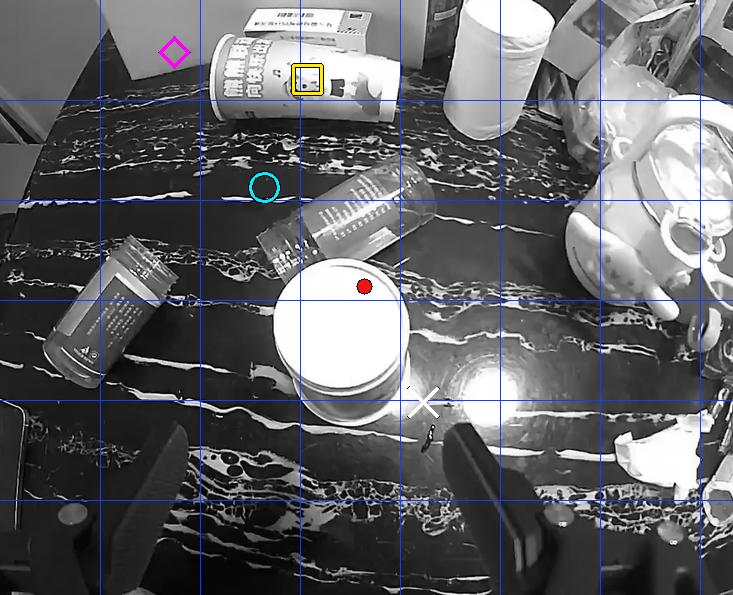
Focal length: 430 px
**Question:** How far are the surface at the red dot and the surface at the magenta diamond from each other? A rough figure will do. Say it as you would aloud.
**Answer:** Sixteen inches

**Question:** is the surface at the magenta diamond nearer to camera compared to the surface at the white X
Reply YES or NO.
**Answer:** NO

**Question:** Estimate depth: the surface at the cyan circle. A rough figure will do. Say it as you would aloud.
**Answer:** Fourteen inches

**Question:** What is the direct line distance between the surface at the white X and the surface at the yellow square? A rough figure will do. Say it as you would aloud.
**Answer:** Eleven inches

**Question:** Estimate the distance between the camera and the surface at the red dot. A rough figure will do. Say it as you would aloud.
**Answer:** Eight inches

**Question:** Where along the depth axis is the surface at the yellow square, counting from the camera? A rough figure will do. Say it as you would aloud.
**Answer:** Thirteen inches

